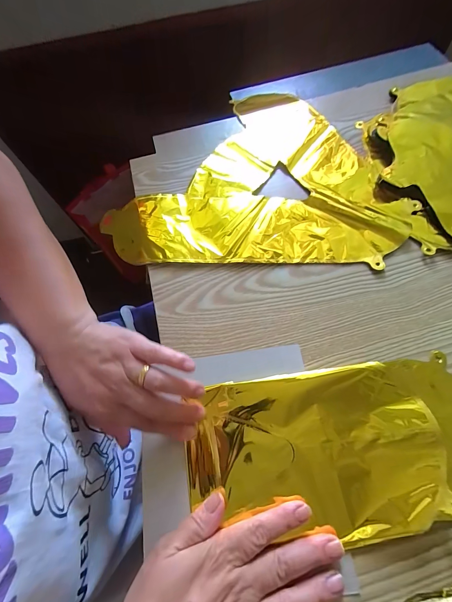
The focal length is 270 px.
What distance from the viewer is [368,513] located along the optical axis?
0.729ft

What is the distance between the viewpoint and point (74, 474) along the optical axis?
8.60 inches

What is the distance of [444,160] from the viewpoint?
0.371m

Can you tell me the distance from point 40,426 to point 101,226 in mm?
280

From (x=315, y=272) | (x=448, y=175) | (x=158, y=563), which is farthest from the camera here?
(x=448, y=175)

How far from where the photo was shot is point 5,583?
0.147 m

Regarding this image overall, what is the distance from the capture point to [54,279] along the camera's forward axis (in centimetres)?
26.8

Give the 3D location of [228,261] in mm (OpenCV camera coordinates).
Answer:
(3, -48, 331)

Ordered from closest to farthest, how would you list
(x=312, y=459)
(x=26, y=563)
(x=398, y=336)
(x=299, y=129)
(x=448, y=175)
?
(x=26, y=563), (x=312, y=459), (x=398, y=336), (x=448, y=175), (x=299, y=129)

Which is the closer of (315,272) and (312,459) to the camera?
(312,459)

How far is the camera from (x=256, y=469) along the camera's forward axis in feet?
0.811

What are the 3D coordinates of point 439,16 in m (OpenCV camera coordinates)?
(0.642, -0.856, 0.805)

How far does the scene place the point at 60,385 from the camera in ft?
0.801

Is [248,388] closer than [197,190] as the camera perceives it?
Yes

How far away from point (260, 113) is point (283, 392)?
437mm

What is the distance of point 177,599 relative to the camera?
18.7 centimetres

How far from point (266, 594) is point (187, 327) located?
0.219 m

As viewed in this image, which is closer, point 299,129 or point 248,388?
point 248,388

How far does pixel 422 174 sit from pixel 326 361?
29.0 centimetres

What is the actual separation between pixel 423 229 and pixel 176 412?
354 mm

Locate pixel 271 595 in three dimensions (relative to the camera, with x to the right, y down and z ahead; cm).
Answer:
(3.2, 21.0, 20.0)

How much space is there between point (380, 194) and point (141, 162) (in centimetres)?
34.7

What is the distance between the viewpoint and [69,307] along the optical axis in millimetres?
254
